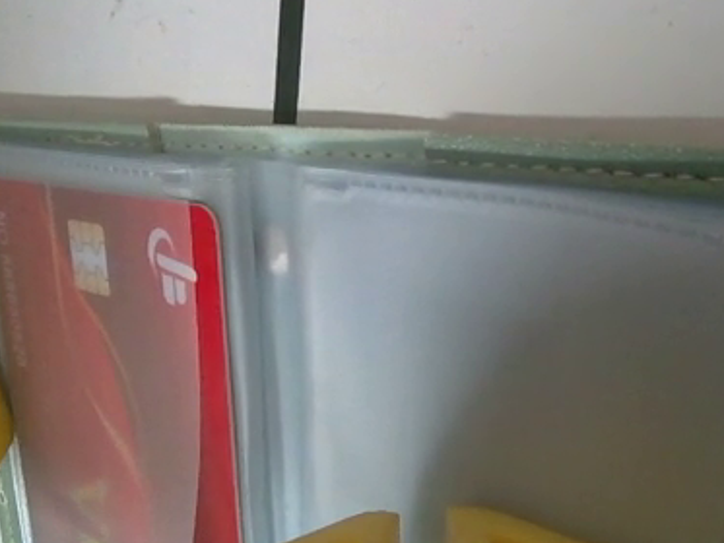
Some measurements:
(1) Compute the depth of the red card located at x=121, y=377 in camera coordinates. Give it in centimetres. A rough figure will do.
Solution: 12 centimeters.
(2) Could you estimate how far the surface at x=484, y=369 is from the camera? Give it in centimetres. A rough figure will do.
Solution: 9 centimeters.
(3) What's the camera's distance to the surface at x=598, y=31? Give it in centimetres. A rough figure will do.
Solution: 8 centimeters.
